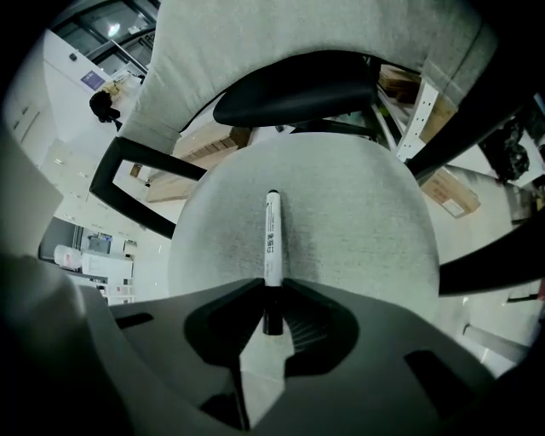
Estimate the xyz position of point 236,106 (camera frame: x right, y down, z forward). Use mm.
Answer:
(-115, -342, 325)

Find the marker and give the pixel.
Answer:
(273,238)

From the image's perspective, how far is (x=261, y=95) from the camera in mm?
286

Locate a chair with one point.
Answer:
[349,213]

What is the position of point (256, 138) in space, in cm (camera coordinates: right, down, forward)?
(-11.8, -56.1, 85.8)

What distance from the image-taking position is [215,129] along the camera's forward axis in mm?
809

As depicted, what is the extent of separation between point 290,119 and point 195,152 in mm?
936

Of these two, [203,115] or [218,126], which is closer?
[218,126]

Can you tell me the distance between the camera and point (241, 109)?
322 mm

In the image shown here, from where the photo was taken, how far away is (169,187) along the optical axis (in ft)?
3.616

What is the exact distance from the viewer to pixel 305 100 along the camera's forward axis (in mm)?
254

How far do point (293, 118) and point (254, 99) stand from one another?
13.0 centimetres

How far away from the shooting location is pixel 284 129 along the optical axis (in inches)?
30.82

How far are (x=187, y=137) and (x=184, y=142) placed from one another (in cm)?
6.1

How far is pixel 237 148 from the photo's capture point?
0.798 meters

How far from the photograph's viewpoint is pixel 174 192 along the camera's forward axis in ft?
3.363

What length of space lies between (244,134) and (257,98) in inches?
25.41
